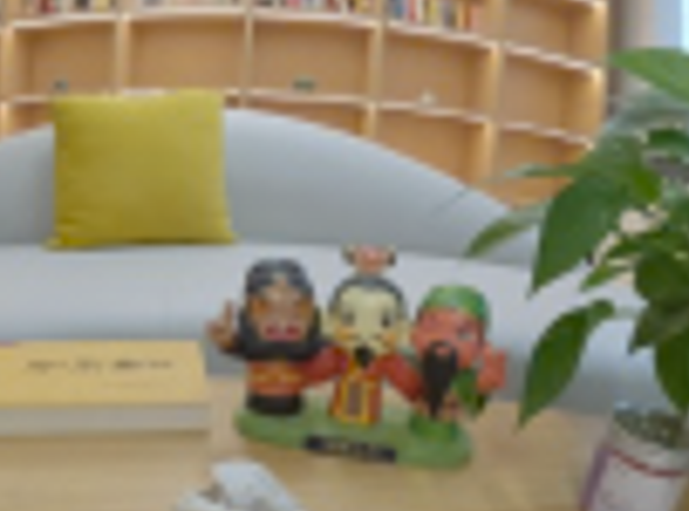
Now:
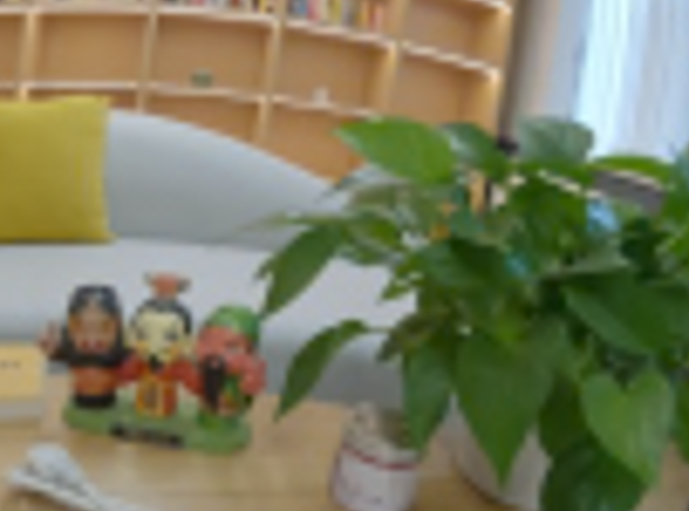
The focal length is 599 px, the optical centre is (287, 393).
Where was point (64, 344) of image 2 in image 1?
[243, 331]
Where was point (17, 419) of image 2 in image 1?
[173, 428]
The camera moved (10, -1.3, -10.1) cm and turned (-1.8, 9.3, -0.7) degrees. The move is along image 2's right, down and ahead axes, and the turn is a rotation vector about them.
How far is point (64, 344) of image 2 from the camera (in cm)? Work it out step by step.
Match in image 1: (243, 331)
Lens distortion: too large to triangulate
Estimated depth ~ 49.9 cm
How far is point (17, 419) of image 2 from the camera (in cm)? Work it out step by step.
Match in image 1: (173, 428)
Lens distortion: too large to triangulate
Estimated depth ~ 51.5 cm
